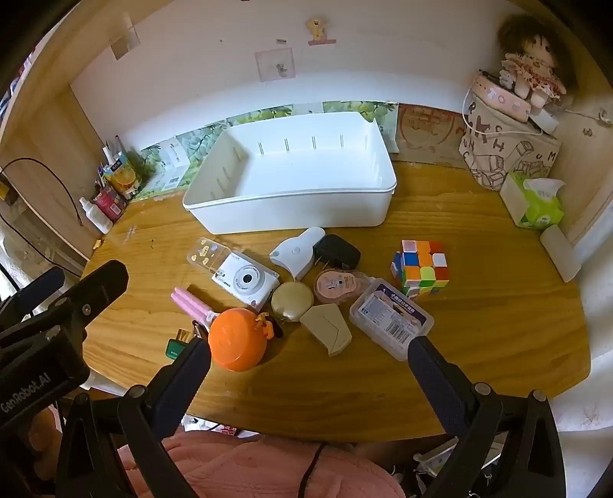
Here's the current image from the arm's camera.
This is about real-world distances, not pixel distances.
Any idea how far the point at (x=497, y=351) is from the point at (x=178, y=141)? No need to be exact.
Straight line: 771 millimeters.
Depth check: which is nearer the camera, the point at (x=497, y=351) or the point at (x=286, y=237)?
It looks like the point at (x=497, y=351) is nearer.
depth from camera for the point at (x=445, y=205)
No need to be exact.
Estimated at 354 millimeters.
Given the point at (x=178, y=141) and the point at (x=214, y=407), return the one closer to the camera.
The point at (x=214, y=407) is in front.
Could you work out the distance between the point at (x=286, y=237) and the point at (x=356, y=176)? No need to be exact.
Roughly 182 millimeters.
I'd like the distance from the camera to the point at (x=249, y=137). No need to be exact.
It's 442 millimeters away.
